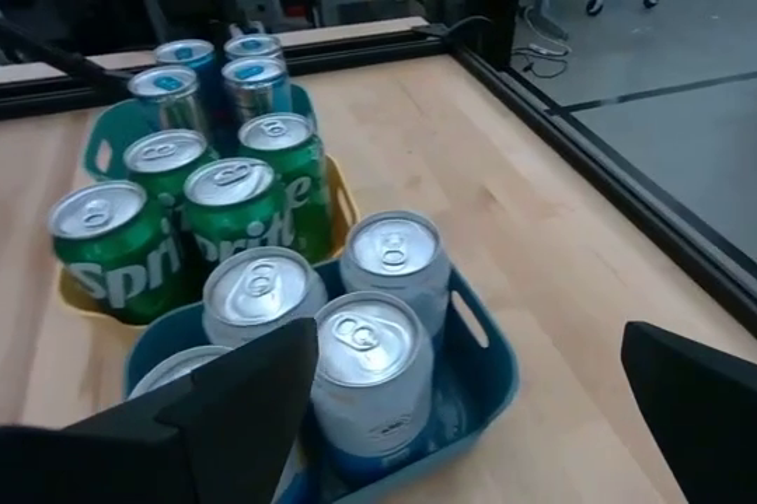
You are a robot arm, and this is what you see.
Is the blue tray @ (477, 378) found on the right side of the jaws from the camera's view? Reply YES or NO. YES.
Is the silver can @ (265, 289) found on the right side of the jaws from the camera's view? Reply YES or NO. NO.
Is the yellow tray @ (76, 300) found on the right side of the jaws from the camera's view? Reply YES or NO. NO.
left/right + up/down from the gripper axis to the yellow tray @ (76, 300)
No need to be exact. Left 23 cm, then down 7 cm.
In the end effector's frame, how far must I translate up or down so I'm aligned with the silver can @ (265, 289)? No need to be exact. Down 4 cm.
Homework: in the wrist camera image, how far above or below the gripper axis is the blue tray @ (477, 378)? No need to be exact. Down 13 cm.
